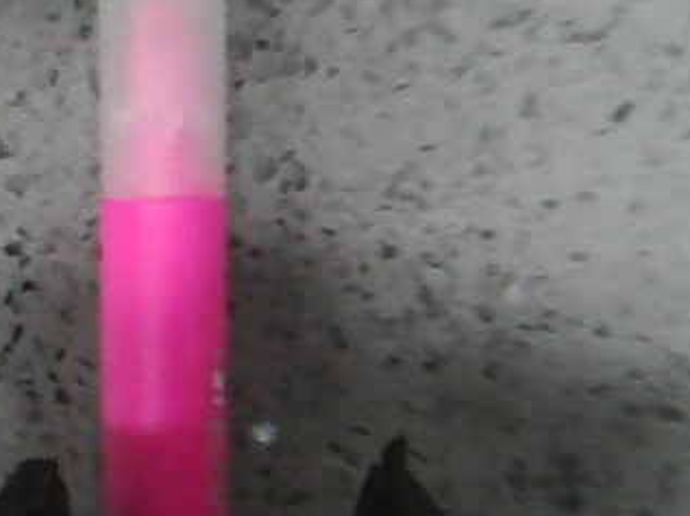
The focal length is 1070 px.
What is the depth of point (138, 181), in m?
0.118
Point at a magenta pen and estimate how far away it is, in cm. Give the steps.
Pixel: (164, 412)
Endpoints: (101, 334), (227, 333)
Size in pixels = sqrt((227 - 101)**2 + (334 - 333)**2) = 126 px
True size ~ 1.4 cm
Depth = focal length * true size / size in pixels = 1070 * 1.4 / 126 = 11.9 cm
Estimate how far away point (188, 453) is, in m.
0.118
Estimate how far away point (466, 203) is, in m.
0.144
